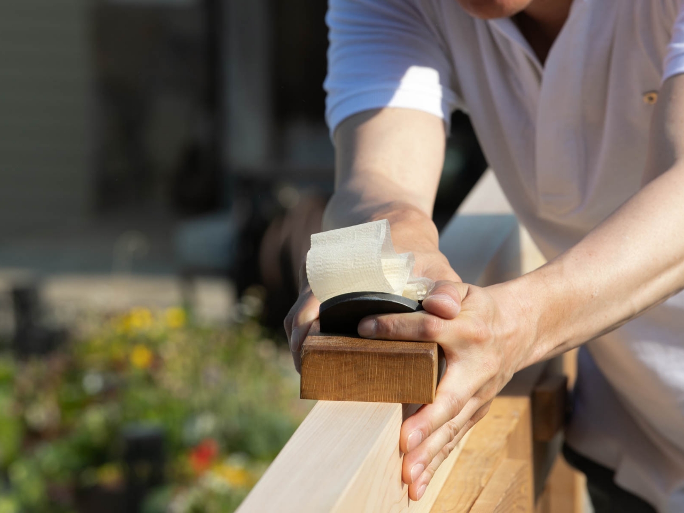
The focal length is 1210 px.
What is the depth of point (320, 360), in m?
0.672
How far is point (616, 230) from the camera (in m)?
0.755
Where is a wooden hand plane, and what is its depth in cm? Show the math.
Pixel: (366, 356)
Edges: (305, 340), (442, 371)
Apparent size = √((442 − 305)² + (371 − 340)²) = 140 px
Real size ≈ 7.8 cm
Depth = focal length × real size / apparent size = 1210 × 7.8 / 140 = 67.4 cm
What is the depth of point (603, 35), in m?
0.911
